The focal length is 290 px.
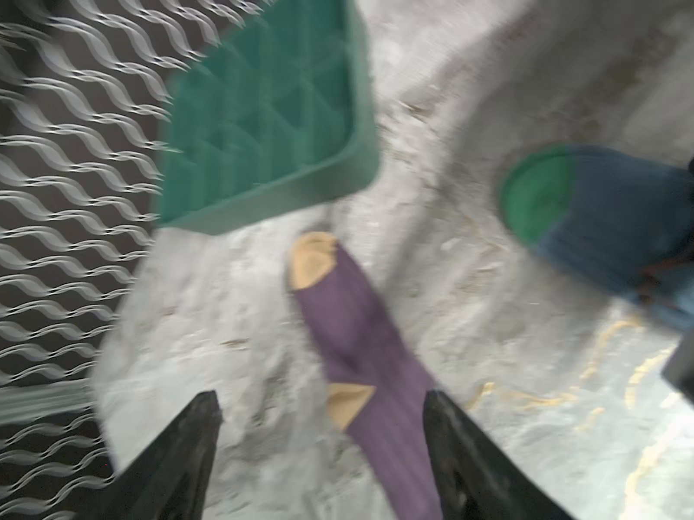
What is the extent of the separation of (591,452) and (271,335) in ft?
0.953

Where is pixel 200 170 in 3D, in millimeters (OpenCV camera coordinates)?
(-198, -113, 372)

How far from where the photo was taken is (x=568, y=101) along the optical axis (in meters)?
0.252

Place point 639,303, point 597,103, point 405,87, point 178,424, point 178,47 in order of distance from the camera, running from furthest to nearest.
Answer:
point 178,47 > point 405,87 > point 597,103 > point 639,303 > point 178,424

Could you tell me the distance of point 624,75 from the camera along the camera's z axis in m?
0.237

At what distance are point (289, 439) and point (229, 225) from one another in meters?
0.257

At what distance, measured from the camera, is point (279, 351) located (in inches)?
13.51

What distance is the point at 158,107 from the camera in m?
0.463

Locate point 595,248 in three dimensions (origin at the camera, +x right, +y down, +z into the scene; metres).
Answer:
(0.175, -0.008, 0.224)

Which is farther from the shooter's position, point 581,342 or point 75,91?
point 75,91

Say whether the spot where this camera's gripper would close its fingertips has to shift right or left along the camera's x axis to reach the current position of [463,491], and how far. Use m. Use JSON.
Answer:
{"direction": "right", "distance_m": 0.037}

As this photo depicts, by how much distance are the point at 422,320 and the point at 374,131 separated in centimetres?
18.6

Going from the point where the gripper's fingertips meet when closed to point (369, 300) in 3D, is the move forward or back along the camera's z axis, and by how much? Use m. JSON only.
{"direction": "forward", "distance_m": 0.195}

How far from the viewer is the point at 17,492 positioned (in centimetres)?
39.2

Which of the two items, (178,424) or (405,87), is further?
(405,87)

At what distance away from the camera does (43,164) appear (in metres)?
0.389

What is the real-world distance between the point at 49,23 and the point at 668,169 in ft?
2.166

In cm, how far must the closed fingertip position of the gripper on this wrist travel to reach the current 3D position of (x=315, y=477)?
25.4

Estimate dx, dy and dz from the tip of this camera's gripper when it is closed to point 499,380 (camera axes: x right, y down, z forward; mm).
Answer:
(126, 40, 146)

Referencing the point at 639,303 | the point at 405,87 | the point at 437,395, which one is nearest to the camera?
the point at 437,395

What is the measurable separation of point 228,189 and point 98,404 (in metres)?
0.487

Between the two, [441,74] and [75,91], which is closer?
[441,74]

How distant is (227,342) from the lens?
0.384 metres

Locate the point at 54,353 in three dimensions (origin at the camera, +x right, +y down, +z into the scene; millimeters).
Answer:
(-544, 163, 506)

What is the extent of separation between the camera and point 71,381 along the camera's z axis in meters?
0.550

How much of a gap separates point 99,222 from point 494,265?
599mm

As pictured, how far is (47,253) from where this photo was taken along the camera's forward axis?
43.7cm
